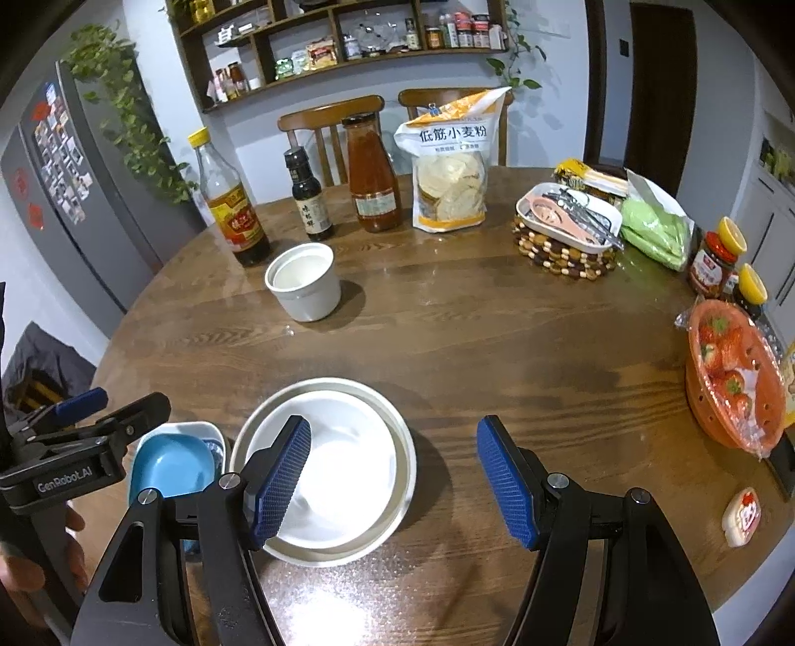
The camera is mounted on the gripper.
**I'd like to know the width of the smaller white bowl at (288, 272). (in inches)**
2.9 in

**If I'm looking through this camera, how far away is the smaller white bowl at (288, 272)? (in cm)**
35.1 cm

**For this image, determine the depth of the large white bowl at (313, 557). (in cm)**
15.2 cm

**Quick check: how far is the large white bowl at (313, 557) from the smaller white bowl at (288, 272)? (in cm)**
30.5 cm

